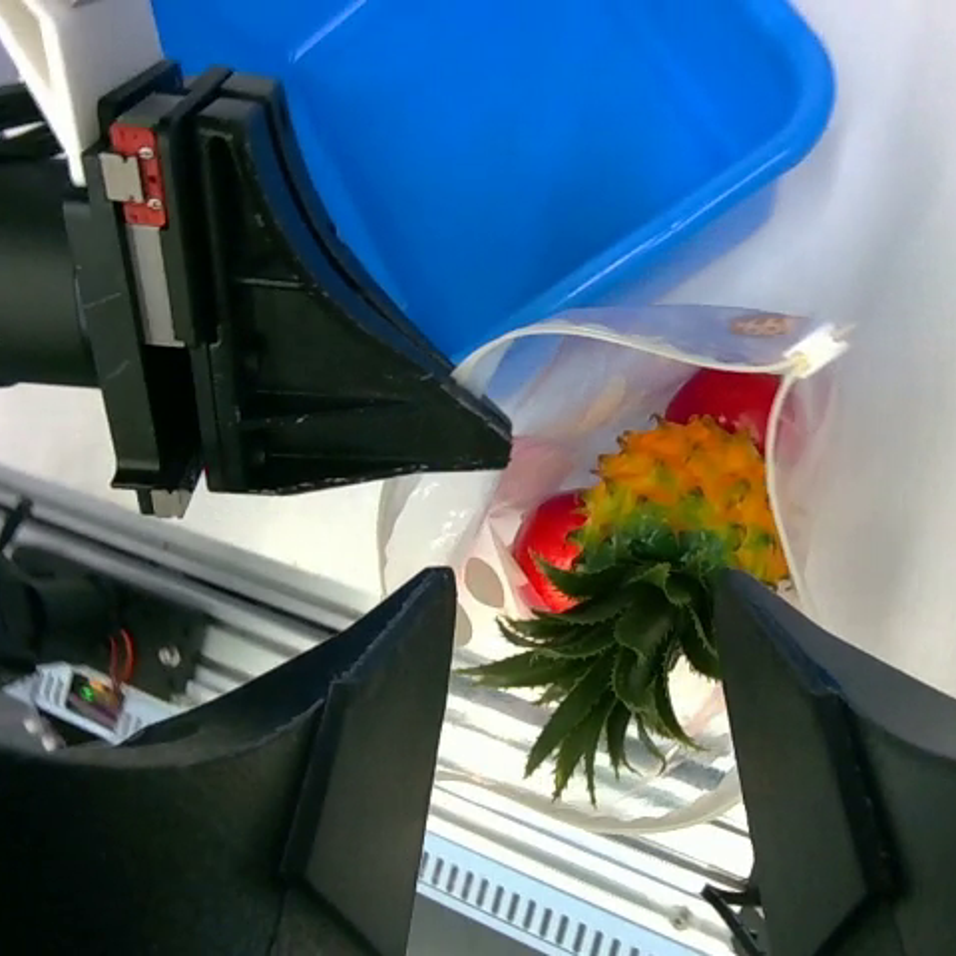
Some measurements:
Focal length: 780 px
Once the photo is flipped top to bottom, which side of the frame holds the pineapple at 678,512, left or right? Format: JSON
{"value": "right"}
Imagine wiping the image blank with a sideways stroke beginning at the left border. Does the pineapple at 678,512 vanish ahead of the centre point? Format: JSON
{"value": "no"}
